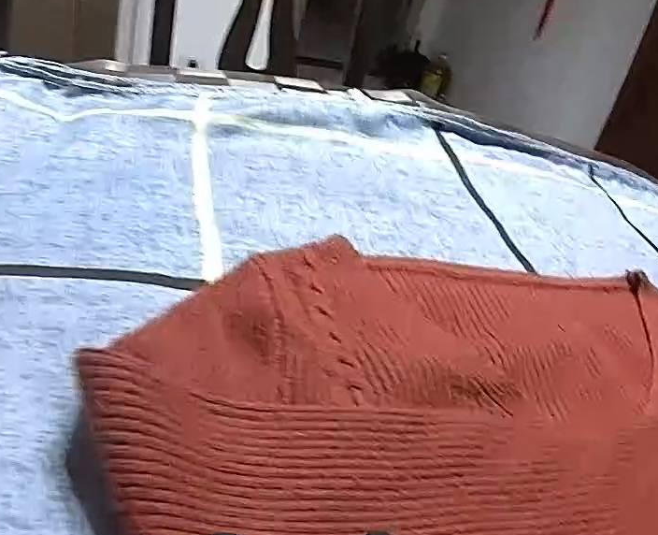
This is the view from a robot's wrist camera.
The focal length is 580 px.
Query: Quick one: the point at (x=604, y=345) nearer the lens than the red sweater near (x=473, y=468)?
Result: nope
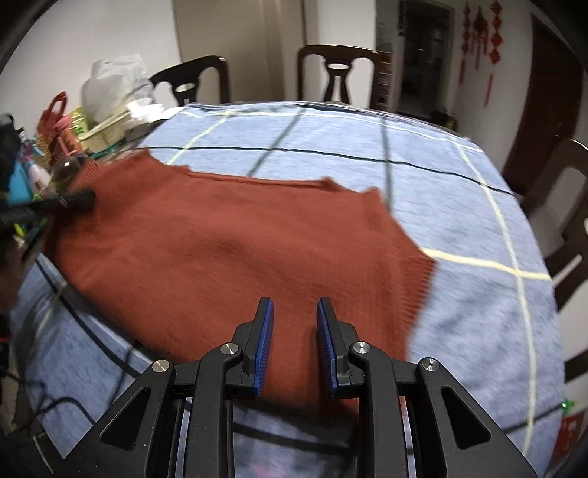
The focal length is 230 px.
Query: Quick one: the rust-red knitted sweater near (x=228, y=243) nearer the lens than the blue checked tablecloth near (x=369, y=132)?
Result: yep
